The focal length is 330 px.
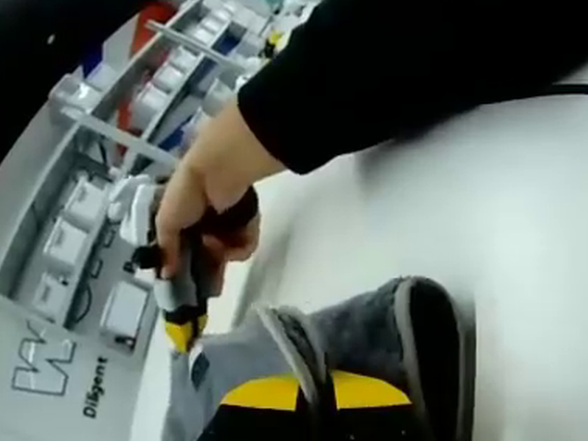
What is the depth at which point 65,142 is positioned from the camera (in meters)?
1.987

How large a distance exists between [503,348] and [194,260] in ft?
1.002

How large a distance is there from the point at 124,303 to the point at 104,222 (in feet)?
2.834

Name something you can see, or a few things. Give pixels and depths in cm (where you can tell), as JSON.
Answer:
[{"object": "white table", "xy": [582, 289], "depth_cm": 8.4}, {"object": "grey towel", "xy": [349, 337]}]

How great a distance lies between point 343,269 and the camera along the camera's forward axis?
0.739ft

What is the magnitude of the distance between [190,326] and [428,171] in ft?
0.973

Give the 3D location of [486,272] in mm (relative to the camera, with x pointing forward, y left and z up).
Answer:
(128, -86, -23)

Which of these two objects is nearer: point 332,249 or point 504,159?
point 504,159

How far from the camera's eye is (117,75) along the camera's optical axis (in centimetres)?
246.9

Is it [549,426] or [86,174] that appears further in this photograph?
[86,174]

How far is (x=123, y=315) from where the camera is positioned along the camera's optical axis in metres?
2.043

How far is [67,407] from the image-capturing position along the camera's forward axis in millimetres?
1762

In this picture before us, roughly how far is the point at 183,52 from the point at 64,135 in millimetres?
1512

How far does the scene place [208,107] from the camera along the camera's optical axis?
3105 millimetres

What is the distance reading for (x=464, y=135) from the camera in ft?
0.564

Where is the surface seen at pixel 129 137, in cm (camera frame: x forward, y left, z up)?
(226.6, 127.5, 64.3)

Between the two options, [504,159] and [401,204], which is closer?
[504,159]

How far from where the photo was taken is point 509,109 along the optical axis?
0.479 feet
